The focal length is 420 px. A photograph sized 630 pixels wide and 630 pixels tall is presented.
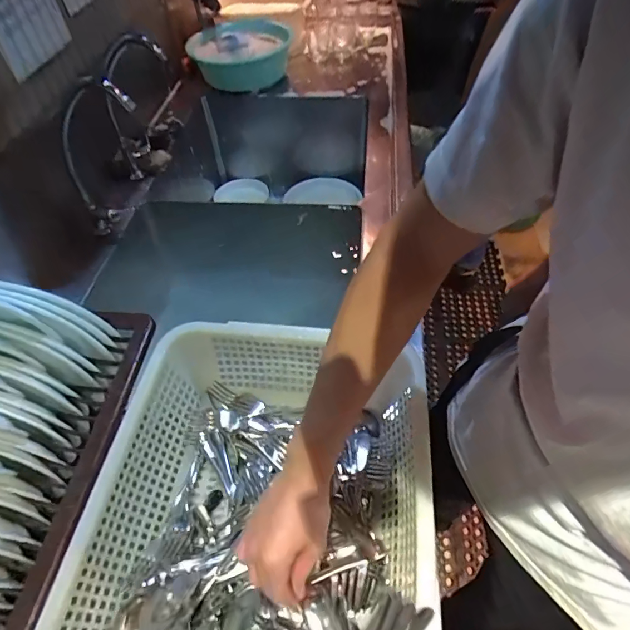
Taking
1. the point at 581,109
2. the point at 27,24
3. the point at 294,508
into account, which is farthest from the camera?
the point at 27,24

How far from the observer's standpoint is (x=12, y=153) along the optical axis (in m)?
0.774

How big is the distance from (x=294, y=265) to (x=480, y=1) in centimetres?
132.6

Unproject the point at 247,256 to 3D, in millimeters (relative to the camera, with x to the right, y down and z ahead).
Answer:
(-156, -135, 967)

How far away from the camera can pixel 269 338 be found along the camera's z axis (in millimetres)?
561

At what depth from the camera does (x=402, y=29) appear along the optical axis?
148.8cm

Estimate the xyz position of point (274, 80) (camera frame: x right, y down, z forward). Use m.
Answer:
(-0.122, -0.706, 1.267)

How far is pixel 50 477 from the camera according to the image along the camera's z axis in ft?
1.486

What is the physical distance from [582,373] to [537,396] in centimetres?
6.3

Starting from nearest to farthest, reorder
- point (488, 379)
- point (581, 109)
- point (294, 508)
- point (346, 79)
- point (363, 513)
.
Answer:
point (581, 109), point (294, 508), point (488, 379), point (363, 513), point (346, 79)

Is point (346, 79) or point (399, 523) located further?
point (346, 79)

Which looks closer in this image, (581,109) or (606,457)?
(581,109)

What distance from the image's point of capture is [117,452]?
0.466 m

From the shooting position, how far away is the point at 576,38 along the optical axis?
0.699 ft

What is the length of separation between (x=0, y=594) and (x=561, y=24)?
620 millimetres

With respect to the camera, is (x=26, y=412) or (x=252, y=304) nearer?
(x=26, y=412)

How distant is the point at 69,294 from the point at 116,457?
0.511 m

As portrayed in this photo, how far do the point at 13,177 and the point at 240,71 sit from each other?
2.254 feet

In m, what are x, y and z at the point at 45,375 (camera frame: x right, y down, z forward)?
(-0.317, 0.071, 0.494)

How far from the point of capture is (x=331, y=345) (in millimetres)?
403

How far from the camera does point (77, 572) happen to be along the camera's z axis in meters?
0.409

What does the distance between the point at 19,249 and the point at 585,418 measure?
0.910 metres

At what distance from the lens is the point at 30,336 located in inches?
19.23
